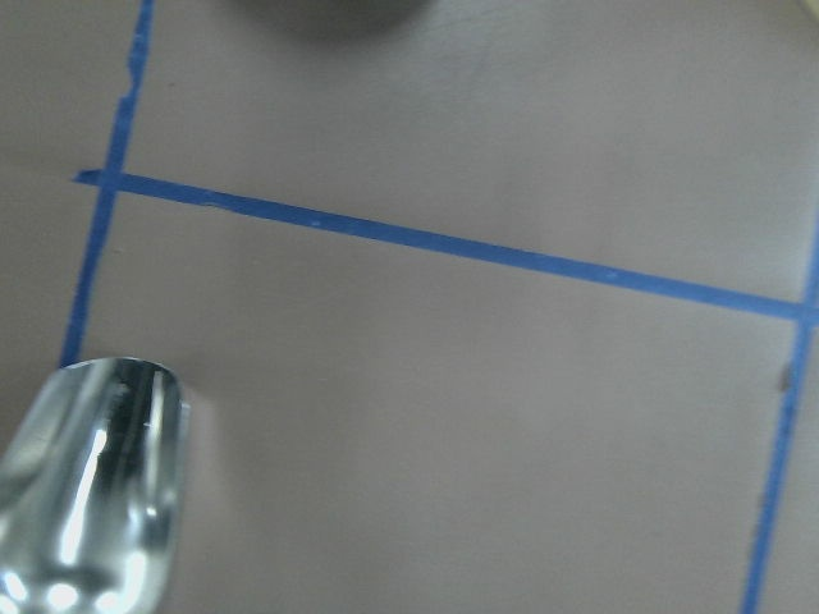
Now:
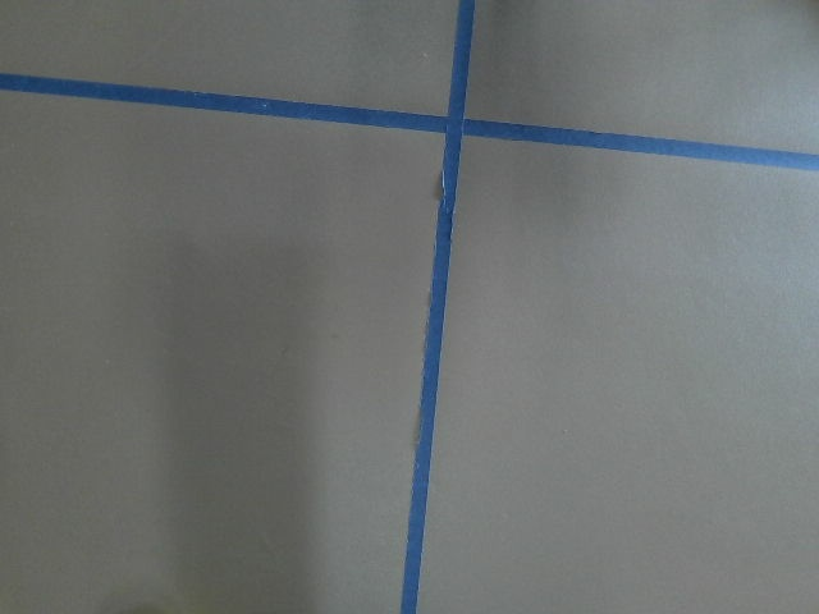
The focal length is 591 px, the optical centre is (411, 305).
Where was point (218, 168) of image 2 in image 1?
[553, 337]
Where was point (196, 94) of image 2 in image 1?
[537, 255]
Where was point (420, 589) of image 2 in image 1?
out of view
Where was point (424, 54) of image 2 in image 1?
[776, 235]
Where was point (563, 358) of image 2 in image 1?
out of view
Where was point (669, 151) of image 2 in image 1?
out of view
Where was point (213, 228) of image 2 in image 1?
[541, 402]
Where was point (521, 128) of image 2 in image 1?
out of view
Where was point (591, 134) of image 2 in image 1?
out of view
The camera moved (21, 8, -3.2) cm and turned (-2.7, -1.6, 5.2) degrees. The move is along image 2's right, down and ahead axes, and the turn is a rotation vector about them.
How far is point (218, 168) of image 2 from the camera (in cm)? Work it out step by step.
In image 1: (553, 337)
Lens distortion: small
Corrected for the turn = (553, 337) rotated by (2.7, 1.6, -5.2) degrees = (571, 295)
Parallax in x = 571 - 218 = 353 px
Pixels from centre = 571 - 411 = 160 px
Depth = (focal length * move right - pixels from centre * move ahead) / parallax = (591 * 21 - 160 * (-3.2)) / 353 = (12411 - (-512)) / 353 = 12923 / 353 = 36.6 cm
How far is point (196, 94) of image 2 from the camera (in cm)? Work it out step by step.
In image 1: (537, 255)
Lens distortion: small
Corrected for the turn = (537, 255) rotated by (2.7, 1.6, -5.2) degrees = (549, 214)
Parallax in x = 549 - 196 = 353 px
Pixels from centre = 549 - 411 = 138 px
Depth = (focal length * move right - pixels from centre * move ahead) / parallax = (591 * 21 - 138 * (-3.2)) / 353 = (12411 - (-441.6)) / 353 = 12852.6 / 353 = 36.4 cm
